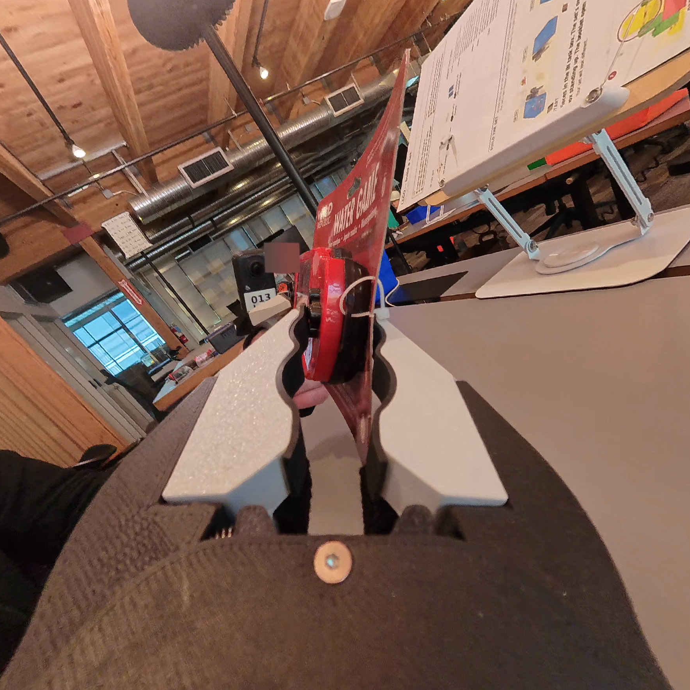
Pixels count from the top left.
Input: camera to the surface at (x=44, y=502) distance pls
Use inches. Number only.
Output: 14.4
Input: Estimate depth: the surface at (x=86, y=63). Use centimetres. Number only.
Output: 279.8
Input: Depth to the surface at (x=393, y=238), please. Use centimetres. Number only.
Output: 255.1
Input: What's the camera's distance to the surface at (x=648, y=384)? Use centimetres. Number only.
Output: 22.7
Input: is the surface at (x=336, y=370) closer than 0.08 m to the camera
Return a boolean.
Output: false
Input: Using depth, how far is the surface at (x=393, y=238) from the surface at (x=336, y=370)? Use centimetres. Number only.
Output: 259.6
